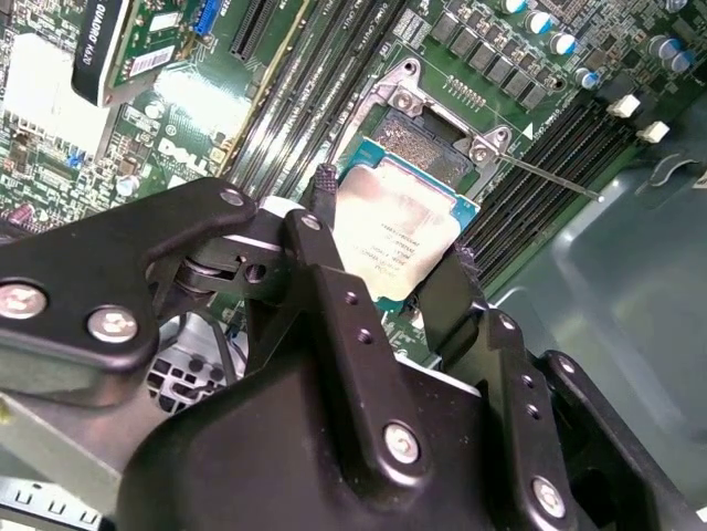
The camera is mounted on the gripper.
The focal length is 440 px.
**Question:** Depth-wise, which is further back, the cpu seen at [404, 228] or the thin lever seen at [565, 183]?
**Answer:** The thin lever, by depth.

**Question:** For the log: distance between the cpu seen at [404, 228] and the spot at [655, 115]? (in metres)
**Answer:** Estimated: 0.140 metres.

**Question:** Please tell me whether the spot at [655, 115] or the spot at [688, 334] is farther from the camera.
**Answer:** Looks like the spot at [655, 115].

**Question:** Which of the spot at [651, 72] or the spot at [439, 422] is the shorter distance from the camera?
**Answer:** Going with the spot at [439, 422].

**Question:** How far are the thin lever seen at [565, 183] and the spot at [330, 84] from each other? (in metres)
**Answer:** Best guess: 0.128 metres.

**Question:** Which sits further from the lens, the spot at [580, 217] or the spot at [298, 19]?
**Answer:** The farther one is the spot at [580, 217].

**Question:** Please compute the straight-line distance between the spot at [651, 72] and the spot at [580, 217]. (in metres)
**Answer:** Around 0.074 metres, point to point.

